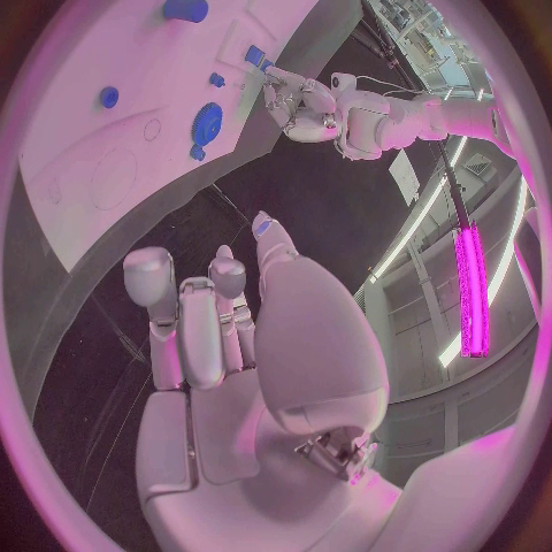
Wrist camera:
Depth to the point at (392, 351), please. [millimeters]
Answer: That's 1831 mm.
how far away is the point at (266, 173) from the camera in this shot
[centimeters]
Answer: About 89.1 cm.
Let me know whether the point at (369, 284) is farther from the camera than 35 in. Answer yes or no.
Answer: Yes
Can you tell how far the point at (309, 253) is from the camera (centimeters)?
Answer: Close to 101.7 cm.
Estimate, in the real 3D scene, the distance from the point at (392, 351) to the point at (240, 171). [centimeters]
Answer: It's about 268.2 cm.
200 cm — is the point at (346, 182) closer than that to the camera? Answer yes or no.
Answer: Yes
